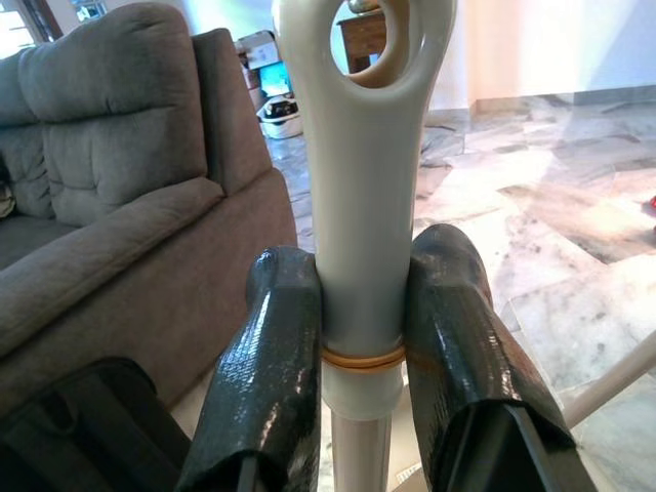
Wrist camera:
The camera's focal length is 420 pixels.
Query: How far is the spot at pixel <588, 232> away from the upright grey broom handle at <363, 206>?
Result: Just about 146.7cm.
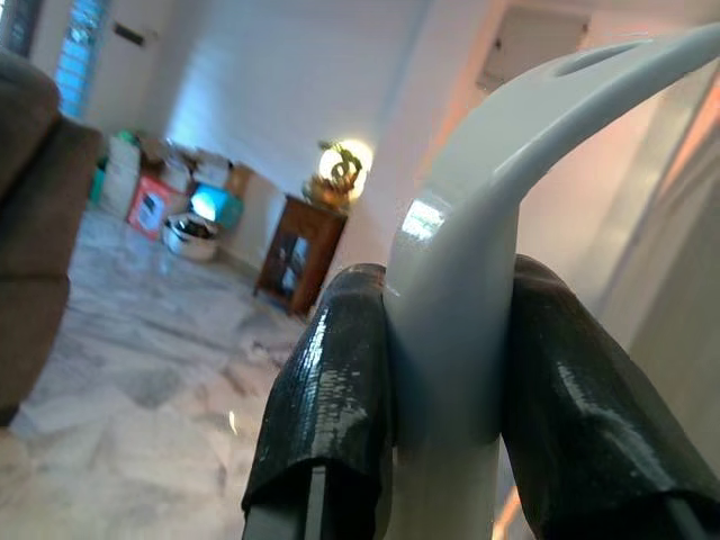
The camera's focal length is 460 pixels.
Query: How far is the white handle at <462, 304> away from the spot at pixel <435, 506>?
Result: Just about 4.4cm.
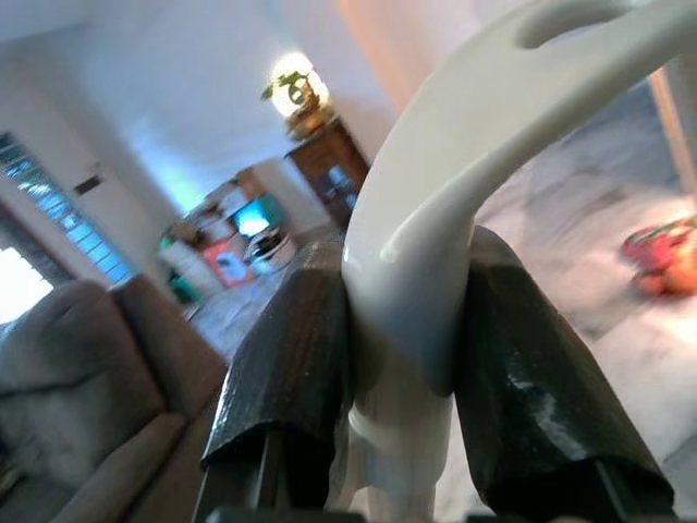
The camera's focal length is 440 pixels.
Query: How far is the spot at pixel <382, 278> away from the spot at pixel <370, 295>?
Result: Just about 0.4cm.
